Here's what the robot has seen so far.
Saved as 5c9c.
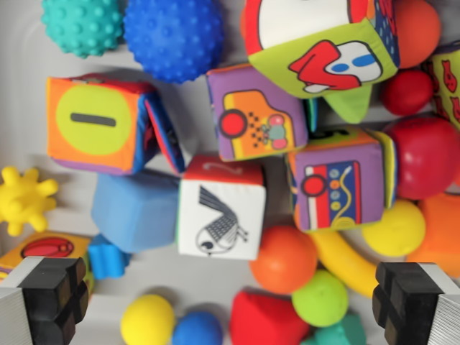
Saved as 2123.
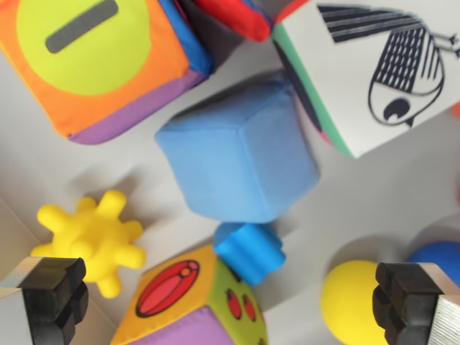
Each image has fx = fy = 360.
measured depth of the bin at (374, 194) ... 27.2 centimeters.
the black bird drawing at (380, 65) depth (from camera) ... 17.1 centimeters.
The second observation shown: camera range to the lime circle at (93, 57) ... 17.4 centimeters.
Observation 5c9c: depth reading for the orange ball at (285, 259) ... 37.1 centimeters.
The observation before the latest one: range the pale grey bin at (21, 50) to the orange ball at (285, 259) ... 34.4 centimeters.
